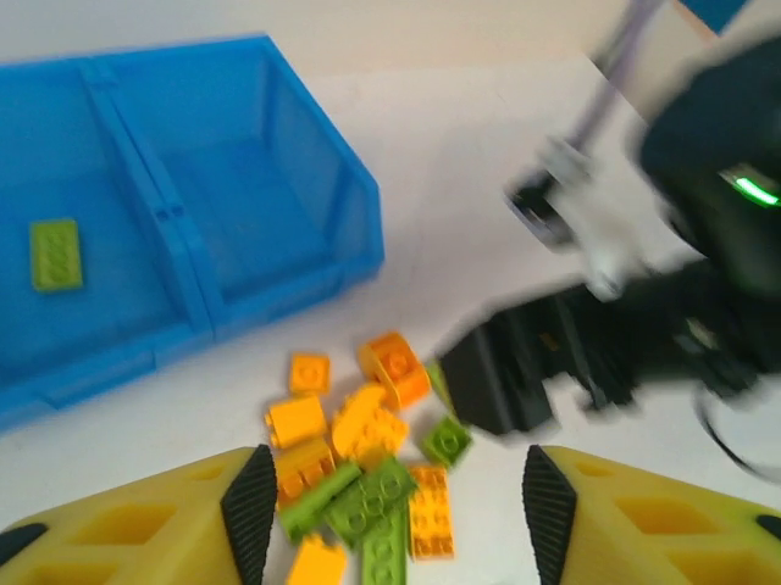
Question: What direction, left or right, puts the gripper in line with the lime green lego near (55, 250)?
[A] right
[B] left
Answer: [B] left

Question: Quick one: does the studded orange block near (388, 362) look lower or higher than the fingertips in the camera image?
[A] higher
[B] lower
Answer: [A] higher

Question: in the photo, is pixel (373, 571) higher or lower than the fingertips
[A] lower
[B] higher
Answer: [A] lower

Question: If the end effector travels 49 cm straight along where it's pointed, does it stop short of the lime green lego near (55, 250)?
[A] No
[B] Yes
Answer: [A] No

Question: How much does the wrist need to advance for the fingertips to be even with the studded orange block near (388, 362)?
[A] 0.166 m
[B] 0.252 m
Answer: [B] 0.252 m

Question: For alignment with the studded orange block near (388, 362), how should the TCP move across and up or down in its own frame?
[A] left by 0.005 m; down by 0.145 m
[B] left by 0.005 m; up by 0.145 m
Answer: [A] left by 0.005 m; down by 0.145 m

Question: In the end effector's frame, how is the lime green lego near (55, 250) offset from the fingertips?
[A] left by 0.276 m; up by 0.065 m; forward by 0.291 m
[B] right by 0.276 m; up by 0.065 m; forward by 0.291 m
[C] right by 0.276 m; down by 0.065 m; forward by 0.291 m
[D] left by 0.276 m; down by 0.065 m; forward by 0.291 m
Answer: [D] left by 0.276 m; down by 0.065 m; forward by 0.291 m

